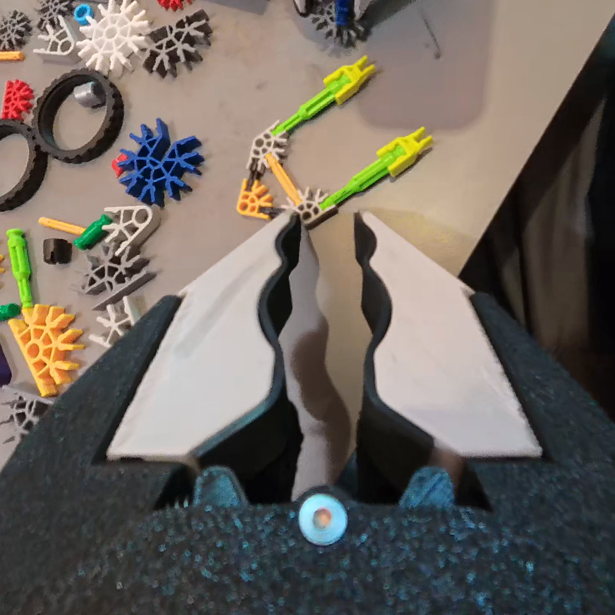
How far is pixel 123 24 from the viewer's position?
182 millimetres

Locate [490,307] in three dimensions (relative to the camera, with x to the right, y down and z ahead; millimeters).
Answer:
(41, -1, 89)

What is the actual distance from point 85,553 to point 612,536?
68mm

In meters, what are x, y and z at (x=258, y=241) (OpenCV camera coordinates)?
(-0.013, -0.020, 0.114)

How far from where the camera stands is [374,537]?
0.053 m

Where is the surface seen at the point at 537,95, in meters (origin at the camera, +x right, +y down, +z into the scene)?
(0.084, -0.077, 0.134)

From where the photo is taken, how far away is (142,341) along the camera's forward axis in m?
0.086

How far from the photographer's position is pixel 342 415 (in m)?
0.148

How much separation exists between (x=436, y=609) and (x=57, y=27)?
267 mm

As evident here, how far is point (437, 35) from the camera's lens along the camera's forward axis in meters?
0.145

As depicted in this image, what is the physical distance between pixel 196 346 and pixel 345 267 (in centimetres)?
7.9

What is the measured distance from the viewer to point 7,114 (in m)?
0.198

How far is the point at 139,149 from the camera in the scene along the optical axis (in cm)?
17.2

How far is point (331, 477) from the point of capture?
0.485 ft

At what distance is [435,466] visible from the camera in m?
0.067
